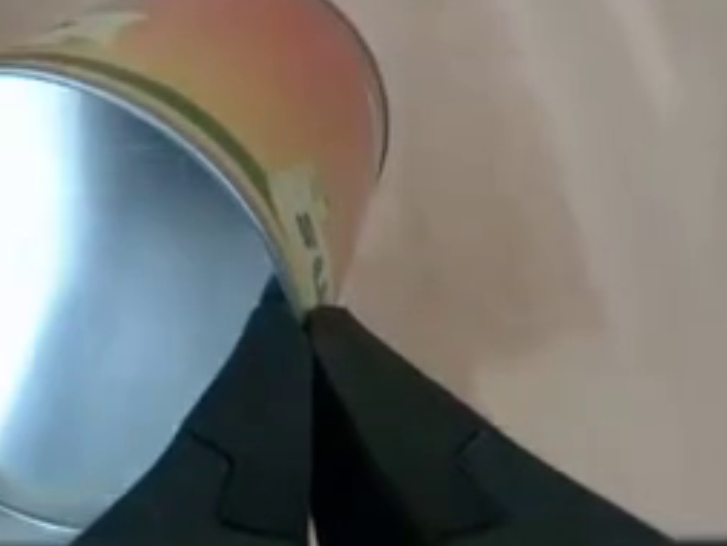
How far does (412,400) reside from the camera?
3.29 inches

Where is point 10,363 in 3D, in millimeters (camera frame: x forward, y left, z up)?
(117, 46, -12)

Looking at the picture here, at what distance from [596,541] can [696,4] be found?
10.76 inches

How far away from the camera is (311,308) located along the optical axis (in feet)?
0.349

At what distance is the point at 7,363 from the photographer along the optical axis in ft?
0.384

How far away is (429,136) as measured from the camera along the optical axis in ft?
1.016

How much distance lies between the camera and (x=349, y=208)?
135 millimetres

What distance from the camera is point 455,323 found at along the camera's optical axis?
1.018ft

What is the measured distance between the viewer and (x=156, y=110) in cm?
9.5

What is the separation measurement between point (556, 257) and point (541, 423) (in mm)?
53

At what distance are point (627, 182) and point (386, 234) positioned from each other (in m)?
0.076

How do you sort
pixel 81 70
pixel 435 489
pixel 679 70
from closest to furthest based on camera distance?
pixel 435 489 → pixel 81 70 → pixel 679 70

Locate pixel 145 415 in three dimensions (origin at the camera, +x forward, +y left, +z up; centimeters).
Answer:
(11.9, 2.8, -1.8)

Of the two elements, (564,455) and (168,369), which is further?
(564,455)

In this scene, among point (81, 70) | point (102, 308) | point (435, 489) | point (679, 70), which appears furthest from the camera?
point (679, 70)

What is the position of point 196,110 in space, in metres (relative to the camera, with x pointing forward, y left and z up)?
(0.100, 0.019, 0.018)

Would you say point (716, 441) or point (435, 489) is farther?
point (716, 441)

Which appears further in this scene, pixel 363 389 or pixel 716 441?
pixel 716 441

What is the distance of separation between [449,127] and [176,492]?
0.840 feet

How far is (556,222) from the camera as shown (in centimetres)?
30.7

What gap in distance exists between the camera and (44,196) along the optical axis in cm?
11.2

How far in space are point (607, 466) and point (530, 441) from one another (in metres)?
0.024
